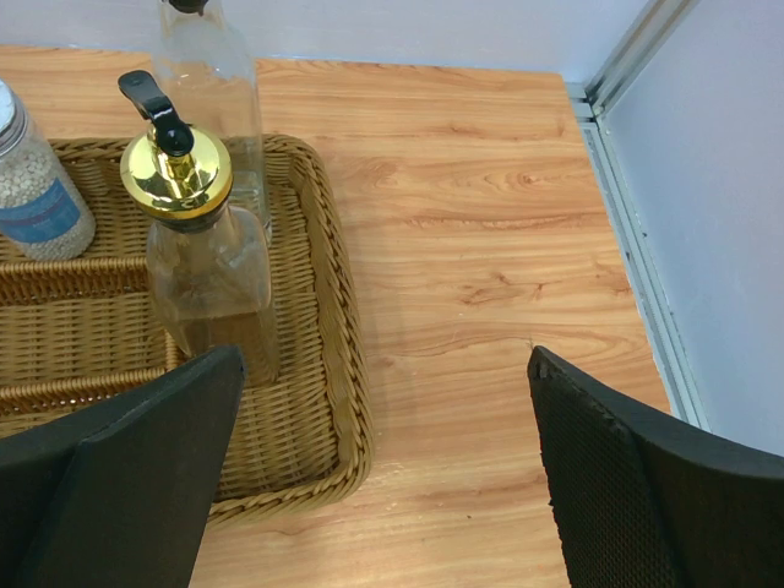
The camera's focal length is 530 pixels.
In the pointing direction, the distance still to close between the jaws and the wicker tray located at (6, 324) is 5.9 in.
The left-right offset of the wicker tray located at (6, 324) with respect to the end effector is 11.3 in to the left.
